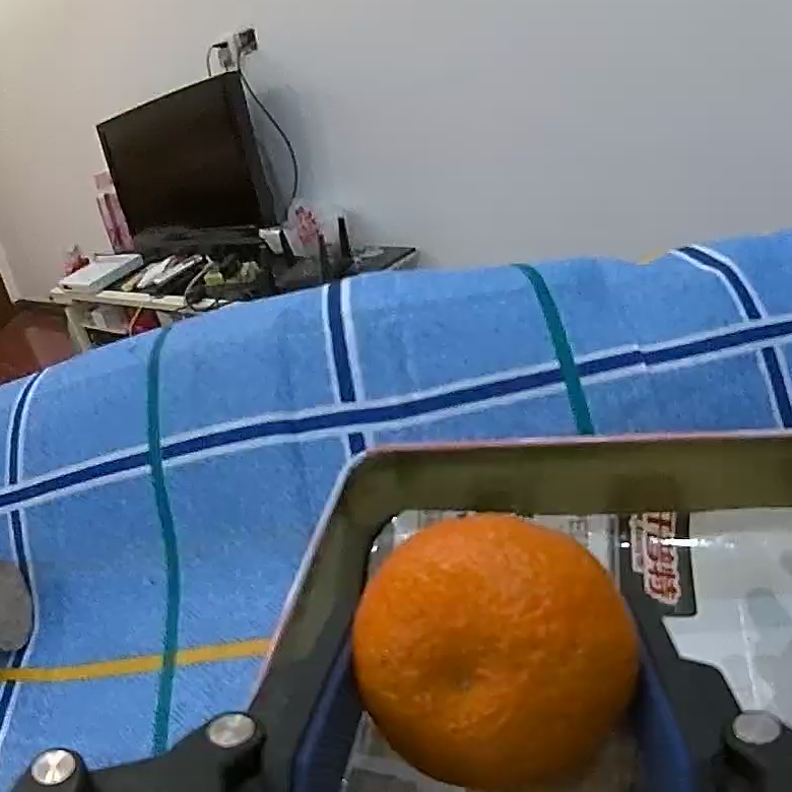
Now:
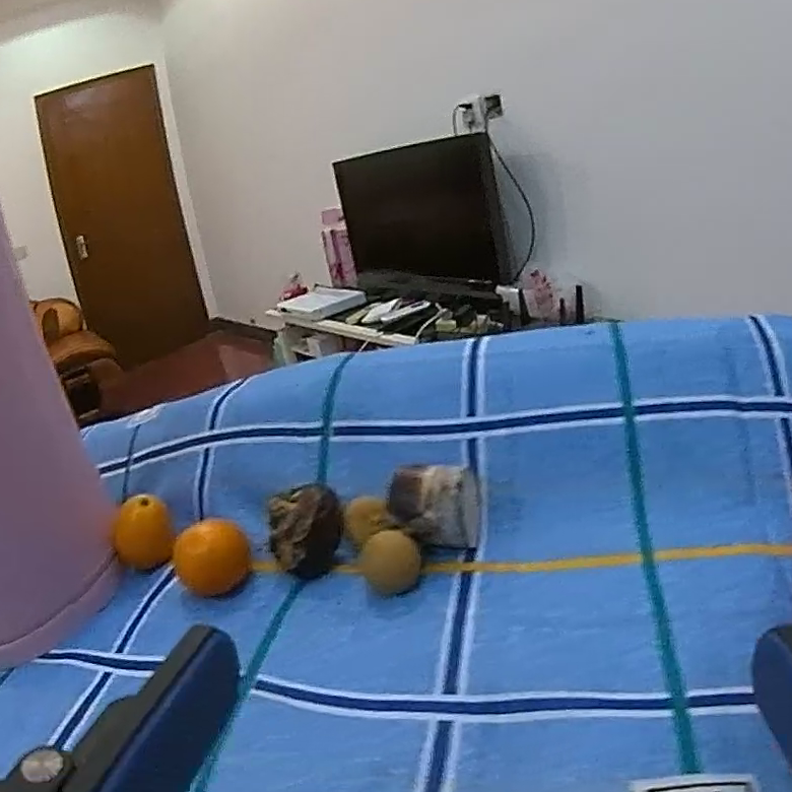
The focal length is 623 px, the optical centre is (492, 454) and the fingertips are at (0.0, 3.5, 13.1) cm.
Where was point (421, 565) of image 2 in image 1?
out of view
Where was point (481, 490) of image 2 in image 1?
[29, 576]
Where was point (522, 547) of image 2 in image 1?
[66, 646]
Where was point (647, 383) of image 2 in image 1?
[186, 410]
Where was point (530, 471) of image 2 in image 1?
[71, 546]
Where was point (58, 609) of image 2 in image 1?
out of view
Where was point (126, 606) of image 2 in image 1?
out of view
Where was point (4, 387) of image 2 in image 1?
out of view
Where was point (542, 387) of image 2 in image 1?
[77, 434]
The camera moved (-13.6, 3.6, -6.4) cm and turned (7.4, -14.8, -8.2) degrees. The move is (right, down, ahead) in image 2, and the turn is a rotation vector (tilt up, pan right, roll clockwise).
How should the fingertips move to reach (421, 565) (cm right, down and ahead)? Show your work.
Match in image 1: out of view, so can't triangulate
Estimated depth ≈ 26.5 cm
Right of the camera = (x − centre x) × depth / focal length = (421 − 492) × 26.5 / 623 = -3.0 cm
Down from the camera = (y − centre y) × depth / focal length = (565 − 454) × 26.5 / 623 = 4.7 cm
Offset = (right, down, depth) − fingertips = (-3.0, 4.7, 26.5) − (0.0, 3.5, 13.1) = (-3.0, 1.2, 13.4) cm
Between the fingers? no
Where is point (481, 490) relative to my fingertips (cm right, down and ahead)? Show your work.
Match in image 1: (29, 576)
Lens distortion: too large to triangulate
Estimated depth ≈ 30.1 cm
Right of the camera = (x − centre x) × depth / focal length = (481 − 492) × 30.1 / 623 = -0.5 cm
Down from the camera = (y − centre y) × depth / focal length = (490 − 454) × 30.1 / 623 = 1.7 cm
Offset = (right, down, depth) − fingertips = (-0.5, 1.7, 30.1) − (0.0, 3.5, 13.1) = (-0.5, -1.8, 17.0) cm
Between the fingers? no
